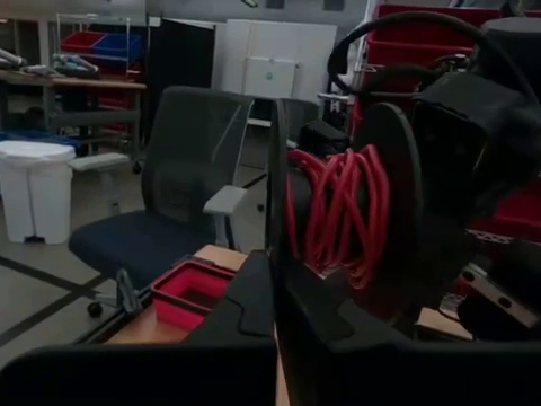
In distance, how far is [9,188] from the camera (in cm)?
207.6

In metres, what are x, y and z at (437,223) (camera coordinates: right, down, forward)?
(0.088, 0.011, 0.199)

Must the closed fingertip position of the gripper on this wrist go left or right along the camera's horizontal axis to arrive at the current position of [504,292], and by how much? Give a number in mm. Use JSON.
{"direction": "right", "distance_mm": 124}

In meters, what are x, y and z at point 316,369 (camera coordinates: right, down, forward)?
(0.008, 0.031, 0.068)

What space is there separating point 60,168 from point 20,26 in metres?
3.674

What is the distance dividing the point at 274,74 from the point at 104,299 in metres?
3.467

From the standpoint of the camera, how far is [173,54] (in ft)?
13.261

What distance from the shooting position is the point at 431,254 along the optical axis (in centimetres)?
19.6

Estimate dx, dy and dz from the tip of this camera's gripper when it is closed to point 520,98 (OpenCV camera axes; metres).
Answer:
(0.125, -0.073, 0.085)

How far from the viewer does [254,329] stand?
2.44 inches

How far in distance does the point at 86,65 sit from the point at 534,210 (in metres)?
3.837

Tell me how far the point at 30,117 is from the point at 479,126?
3.866 metres

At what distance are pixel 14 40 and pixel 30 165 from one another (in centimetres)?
360.2

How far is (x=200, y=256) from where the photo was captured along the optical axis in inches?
29.25

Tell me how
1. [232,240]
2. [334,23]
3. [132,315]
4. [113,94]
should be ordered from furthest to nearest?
1. [334,23]
2. [113,94]
3. [232,240]
4. [132,315]

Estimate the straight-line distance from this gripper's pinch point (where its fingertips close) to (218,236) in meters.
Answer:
1.204

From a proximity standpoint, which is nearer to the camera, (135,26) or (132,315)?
(132,315)

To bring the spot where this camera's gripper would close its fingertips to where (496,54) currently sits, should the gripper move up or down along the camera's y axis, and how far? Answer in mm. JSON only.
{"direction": "up", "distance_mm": 110}

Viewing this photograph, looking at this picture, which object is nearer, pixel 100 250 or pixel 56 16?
pixel 100 250

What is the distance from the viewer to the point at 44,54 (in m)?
4.699

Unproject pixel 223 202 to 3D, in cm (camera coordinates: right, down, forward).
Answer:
(-15.2, -0.1, 116.3)

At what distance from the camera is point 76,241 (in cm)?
129.7

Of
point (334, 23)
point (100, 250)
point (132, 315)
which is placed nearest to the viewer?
point (132, 315)

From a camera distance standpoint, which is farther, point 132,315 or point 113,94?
point 113,94

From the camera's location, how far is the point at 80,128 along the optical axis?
375.9 centimetres

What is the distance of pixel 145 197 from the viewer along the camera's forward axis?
162.1 centimetres

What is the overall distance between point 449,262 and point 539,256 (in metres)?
0.052
